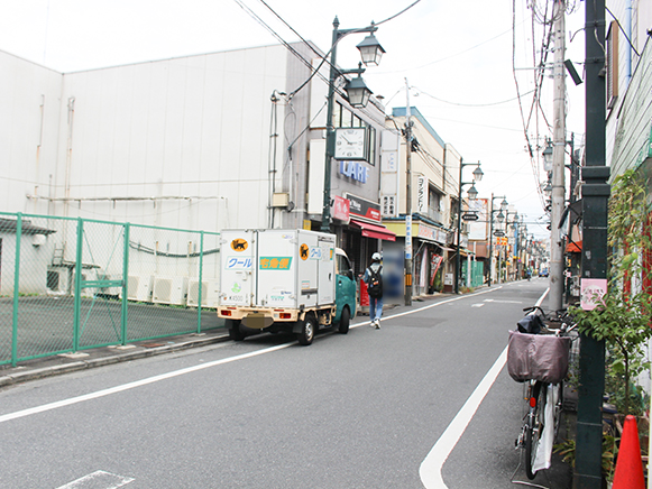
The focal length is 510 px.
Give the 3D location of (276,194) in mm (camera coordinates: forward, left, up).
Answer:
(17265, 1677, 1693)

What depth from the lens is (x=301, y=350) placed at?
10.3 meters

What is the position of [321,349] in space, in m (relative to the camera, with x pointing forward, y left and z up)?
(10.56, 0.10, -2.17)

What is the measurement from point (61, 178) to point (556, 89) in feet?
60.8

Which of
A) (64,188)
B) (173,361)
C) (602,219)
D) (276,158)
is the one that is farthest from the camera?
(64,188)

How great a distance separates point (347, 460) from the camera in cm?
458

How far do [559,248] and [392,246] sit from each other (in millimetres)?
16234

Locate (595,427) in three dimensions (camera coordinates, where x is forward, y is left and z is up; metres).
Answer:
(4.03, -2.10, -1.43)

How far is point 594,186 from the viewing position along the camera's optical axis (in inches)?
164

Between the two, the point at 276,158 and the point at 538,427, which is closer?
the point at 538,427

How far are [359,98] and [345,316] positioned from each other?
6.10 meters

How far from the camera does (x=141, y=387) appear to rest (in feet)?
22.5

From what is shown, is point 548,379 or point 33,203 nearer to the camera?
point 548,379

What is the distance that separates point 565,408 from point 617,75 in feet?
19.8

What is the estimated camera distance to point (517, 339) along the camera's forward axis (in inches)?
172

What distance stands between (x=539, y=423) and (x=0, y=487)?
4.36m

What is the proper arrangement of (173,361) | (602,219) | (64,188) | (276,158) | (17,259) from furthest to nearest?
(64,188) > (276,158) > (173,361) > (17,259) > (602,219)

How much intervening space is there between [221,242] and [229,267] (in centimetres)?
58

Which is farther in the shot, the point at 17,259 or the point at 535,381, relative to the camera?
the point at 17,259

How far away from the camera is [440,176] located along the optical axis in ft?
126

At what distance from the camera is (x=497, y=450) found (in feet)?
16.7

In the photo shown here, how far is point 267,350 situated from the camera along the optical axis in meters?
10.2

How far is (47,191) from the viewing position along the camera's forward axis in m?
20.7
